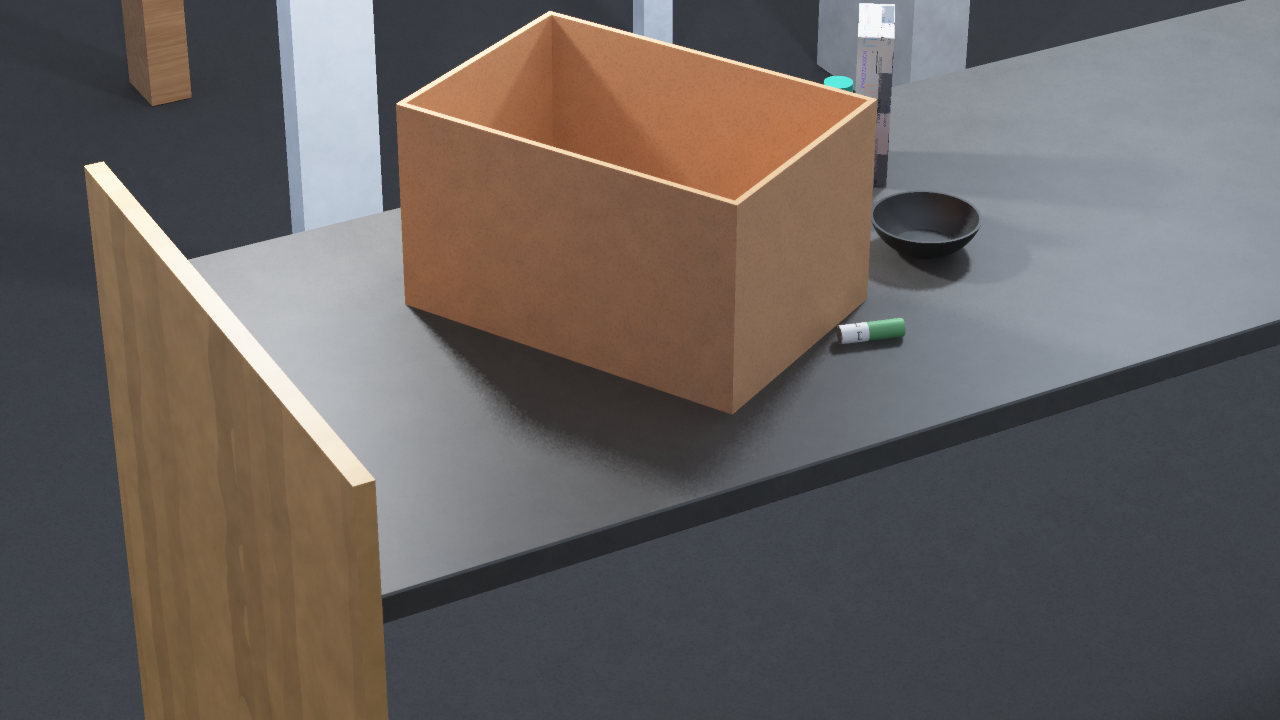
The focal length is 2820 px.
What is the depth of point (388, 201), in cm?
489.8
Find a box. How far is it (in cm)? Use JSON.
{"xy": [877, 74], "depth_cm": 295.6}
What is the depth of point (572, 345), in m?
2.70
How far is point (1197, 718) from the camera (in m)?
3.67
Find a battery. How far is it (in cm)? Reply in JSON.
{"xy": [871, 331], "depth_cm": 273.3}
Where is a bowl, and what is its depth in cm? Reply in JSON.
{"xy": [925, 223], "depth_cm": 293.5}
